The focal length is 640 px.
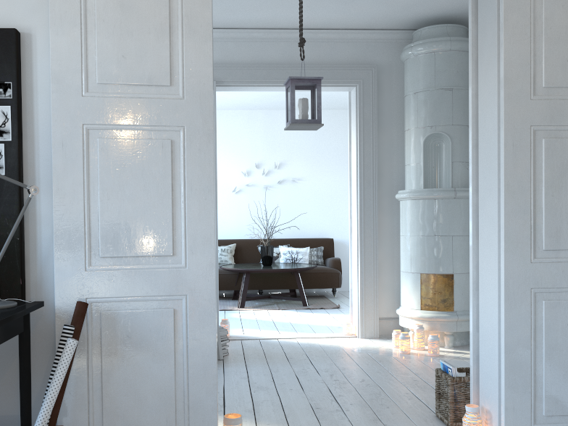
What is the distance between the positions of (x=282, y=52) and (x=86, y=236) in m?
3.75

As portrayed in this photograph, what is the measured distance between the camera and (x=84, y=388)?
260 cm

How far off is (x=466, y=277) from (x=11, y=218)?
387cm

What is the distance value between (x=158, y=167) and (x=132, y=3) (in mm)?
688

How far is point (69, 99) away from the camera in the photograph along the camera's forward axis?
2.61 meters

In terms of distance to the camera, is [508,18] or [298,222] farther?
[298,222]

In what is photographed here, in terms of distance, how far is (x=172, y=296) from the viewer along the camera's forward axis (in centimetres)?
271

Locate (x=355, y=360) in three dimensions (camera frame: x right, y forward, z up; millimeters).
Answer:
(552, 4957, -1142)

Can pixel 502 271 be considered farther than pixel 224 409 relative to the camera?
No

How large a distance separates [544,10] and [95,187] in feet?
6.86

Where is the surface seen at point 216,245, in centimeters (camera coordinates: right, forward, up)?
(-60, 575, -30)

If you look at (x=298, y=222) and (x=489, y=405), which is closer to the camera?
(x=489, y=405)

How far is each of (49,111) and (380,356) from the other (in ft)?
11.0

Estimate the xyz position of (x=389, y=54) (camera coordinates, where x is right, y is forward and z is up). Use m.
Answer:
(0.97, 6.03, 1.46)

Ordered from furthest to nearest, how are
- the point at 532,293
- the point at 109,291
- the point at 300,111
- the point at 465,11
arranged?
1. the point at 465,11
2. the point at 300,111
3. the point at 532,293
4. the point at 109,291

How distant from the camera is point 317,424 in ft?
11.1

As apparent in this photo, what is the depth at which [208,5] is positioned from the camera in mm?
2766

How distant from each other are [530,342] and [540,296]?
0.68 ft

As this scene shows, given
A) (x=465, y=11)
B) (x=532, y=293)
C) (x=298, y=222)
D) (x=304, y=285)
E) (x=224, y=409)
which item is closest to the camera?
(x=532, y=293)

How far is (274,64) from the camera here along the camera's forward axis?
586 centimetres

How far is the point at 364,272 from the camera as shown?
19.4 ft

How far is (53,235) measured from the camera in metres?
2.76

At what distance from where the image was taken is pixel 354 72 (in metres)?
5.94
